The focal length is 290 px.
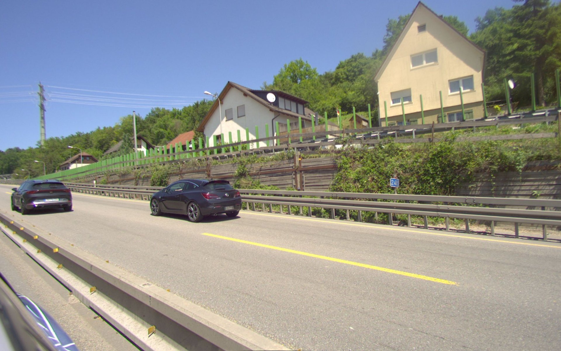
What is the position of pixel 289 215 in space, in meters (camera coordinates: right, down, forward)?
(0.51, 1.55, 11.42)

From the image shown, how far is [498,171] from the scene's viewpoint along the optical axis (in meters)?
8.26

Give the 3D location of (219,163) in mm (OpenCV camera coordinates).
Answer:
(-3164, -598, 16328)

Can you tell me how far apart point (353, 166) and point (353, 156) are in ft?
1.23

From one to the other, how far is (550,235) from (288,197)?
27.7 ft

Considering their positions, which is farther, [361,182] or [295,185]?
[295,185]

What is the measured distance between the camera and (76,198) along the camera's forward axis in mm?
12222

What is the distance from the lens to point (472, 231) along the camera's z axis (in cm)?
751

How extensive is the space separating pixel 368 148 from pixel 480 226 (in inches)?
166

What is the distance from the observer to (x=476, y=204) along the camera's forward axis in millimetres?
7627

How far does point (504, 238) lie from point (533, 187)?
6.95 feet

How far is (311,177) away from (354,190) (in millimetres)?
2353

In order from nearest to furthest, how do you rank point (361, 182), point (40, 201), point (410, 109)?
point (361, 182)
point (40, 201)
point (410, 109)

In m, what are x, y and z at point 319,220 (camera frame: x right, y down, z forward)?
(1.49, 1.54, 10.11)

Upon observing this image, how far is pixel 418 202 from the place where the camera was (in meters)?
9.53

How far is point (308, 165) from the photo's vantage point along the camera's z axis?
1229 cm

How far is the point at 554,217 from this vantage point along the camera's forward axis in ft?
21.1

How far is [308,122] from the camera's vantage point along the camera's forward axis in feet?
119

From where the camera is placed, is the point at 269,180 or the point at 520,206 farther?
the point at 269,180

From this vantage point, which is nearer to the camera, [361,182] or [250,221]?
[250,221]

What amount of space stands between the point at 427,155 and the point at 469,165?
3.88 ft

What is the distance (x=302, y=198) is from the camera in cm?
1106

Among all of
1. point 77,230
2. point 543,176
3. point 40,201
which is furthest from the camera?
point 40,201
